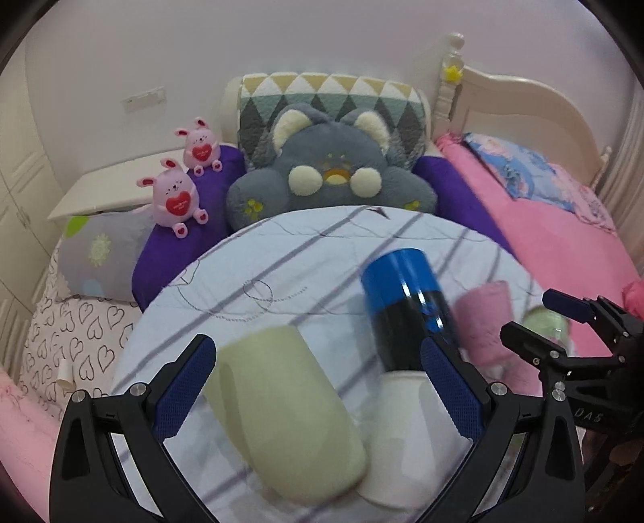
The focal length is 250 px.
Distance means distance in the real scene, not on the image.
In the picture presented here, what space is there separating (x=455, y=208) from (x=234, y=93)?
79.7 cm

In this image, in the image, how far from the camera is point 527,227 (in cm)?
56.3

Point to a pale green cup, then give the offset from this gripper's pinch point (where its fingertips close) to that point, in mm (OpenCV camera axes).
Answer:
(282, 410), offset (-17, 40, -20)

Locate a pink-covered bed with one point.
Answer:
[564, 233]

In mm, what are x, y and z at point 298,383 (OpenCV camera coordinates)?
(-10, 64, 122)

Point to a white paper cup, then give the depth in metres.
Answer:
[407,439], 0.110 metres

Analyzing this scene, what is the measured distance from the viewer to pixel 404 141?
2.486 feet

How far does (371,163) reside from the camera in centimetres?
68.4

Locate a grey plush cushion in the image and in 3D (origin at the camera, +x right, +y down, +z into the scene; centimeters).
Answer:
(330, 177), at (4.1, -25.0, 68.5)

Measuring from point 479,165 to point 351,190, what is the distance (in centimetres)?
57.7

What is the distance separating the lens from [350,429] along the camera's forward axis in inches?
4.73

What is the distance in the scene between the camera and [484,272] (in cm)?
25.7

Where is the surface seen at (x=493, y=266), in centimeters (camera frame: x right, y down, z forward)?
(23.0, 0.3, 26.3)

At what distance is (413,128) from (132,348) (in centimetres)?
94.7

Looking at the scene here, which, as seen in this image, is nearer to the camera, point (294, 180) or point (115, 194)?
point (294, 180)

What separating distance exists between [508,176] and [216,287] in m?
0.988

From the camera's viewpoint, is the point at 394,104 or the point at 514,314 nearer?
the point at 514,314

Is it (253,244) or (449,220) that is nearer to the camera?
(253,244)

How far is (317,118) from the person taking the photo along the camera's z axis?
0.652 meters

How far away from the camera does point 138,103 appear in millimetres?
717

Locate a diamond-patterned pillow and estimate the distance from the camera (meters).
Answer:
(334, 101), 0.694 meters

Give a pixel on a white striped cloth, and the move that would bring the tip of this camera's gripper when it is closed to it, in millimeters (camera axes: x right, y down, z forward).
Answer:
[282, 258], offset (-35, -41, 125)

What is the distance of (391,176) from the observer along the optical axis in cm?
69.2
